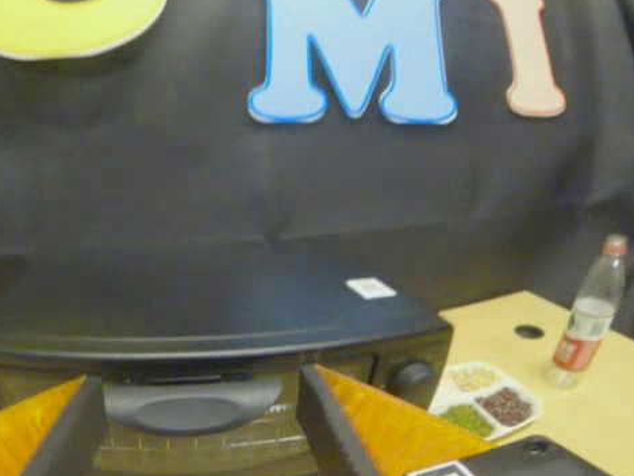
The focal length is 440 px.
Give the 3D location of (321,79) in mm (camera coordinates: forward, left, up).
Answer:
(589, -16, 257)

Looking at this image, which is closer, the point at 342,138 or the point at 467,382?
the point at 467,382

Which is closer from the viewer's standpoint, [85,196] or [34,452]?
[34,452]

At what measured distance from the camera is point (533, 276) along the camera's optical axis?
2.884 ft

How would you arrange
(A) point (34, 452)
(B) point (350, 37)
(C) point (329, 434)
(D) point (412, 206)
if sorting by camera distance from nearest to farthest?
1. (A) point (34, 452)
2. (C) point (329, 434)
3. (B) point (350, 37)
4. (D) point (412, 206)

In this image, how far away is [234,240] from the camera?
0.601 m

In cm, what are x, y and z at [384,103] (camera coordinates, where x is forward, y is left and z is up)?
(63.9, -11.4, 22.9)

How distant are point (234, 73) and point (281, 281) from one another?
333mm

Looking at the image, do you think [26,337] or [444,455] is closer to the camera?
[444,455]

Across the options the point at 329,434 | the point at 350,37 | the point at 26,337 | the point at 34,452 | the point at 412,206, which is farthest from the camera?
the point at 412,206

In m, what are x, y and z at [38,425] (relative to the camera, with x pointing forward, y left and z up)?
(0.098, 0.075, -0.067)

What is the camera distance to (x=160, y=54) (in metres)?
0.485

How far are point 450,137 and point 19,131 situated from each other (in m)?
0.664

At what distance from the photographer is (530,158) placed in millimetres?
793

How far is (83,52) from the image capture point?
0.435m

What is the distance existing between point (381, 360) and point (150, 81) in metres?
0.457

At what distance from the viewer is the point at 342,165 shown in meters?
0.634

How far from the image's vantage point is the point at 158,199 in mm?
540

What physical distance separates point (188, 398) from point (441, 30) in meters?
0.718

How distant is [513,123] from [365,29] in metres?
0.363

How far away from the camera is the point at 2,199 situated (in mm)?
449

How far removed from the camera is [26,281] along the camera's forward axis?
322 mm

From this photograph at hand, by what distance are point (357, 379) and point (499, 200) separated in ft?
1.961
